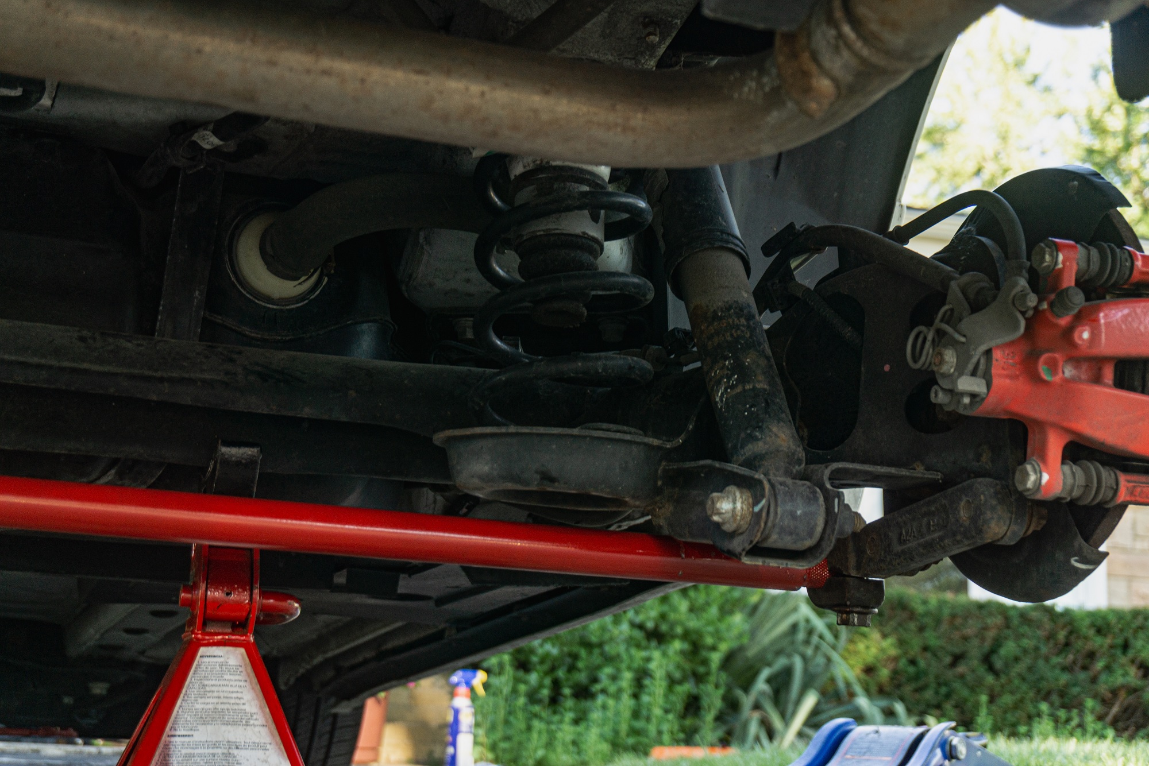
1. In the real world, how wide is the coil spring located at (555,280)?
12.9 cm.
2. width of the white rubber bushing located at (259,269)?
7.2 cm.
3. Ranking the white rubber bushing located at (259,269) and the brake rotor located at (1064,530) by distance from the camera, which comes out farther?
The white rubber bushing.
4. From the brake rotor located at (1064,530), how far is the coil spring located at (555,280)?
40.4 cm.
5. What is the true length of the brake rotor located at (1064,530), not its size in pixels?
30.5 cm.
